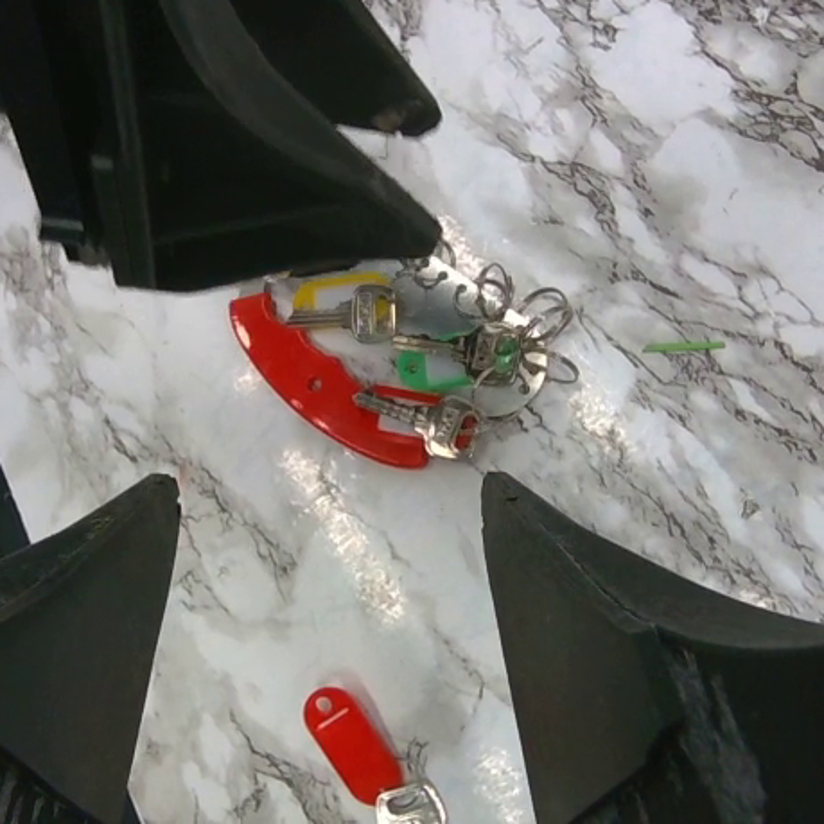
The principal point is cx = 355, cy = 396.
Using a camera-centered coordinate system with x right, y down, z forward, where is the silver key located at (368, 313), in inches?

0.2, -1.4, 11.8

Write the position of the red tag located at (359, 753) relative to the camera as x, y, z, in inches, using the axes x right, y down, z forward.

0.1, 5.3, 10.4

